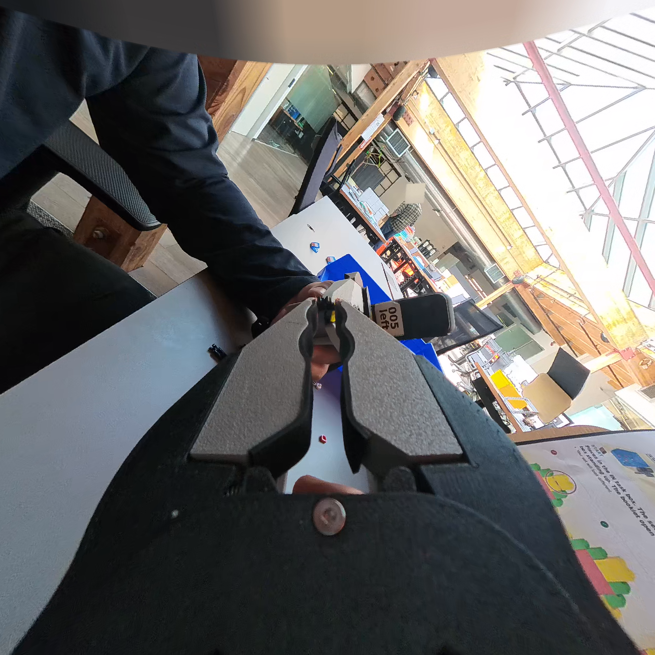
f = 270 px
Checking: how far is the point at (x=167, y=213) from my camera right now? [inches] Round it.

14 in.

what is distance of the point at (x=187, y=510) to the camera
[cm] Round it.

5 cm.

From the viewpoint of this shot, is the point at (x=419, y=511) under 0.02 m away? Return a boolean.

False

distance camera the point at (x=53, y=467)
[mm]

146 mm.

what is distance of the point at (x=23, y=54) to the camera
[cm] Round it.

18 cm.

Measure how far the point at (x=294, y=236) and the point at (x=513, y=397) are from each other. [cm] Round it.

226 cm.

